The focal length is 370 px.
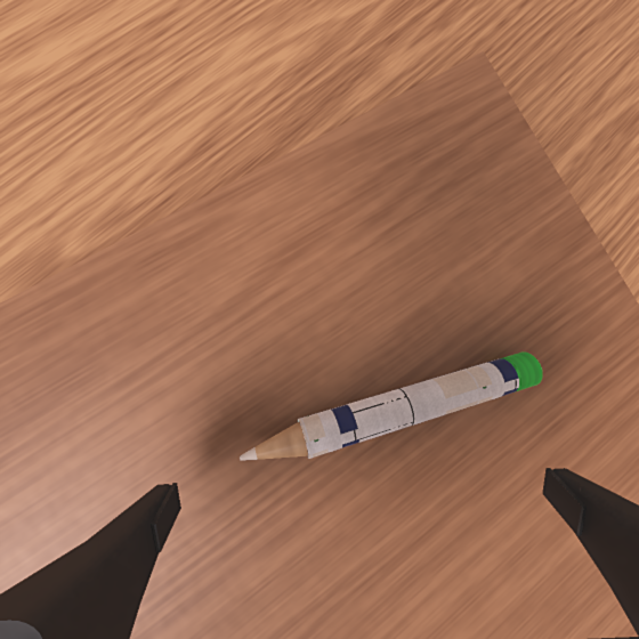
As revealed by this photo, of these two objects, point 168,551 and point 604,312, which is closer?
point 168,551

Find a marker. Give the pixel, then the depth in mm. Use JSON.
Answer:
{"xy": [401, 409], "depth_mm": 120}

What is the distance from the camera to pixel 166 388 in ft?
0.392

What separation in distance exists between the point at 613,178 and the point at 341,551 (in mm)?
192

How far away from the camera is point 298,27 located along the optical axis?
14.3 cm

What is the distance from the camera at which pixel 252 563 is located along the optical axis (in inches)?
4.71

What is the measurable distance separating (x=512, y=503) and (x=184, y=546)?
0.117 m

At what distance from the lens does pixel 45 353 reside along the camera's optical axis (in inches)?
4.49

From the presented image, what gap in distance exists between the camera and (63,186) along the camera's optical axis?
0.122m

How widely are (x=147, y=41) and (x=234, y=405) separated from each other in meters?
0.132

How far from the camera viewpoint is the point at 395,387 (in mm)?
134

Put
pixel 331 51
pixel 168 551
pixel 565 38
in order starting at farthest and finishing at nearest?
pixel 565 38
pixel 331 51
pixel 168 551

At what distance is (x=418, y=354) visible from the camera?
13.7 cm

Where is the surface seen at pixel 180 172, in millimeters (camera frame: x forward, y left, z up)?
(130, 49, 51)

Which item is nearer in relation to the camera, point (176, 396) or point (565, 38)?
point (176, 396)

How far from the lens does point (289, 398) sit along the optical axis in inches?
4.98

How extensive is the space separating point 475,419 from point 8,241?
170 millimetres

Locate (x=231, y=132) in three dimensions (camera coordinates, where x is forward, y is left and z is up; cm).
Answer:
(13.4, 3.2, 6.8)
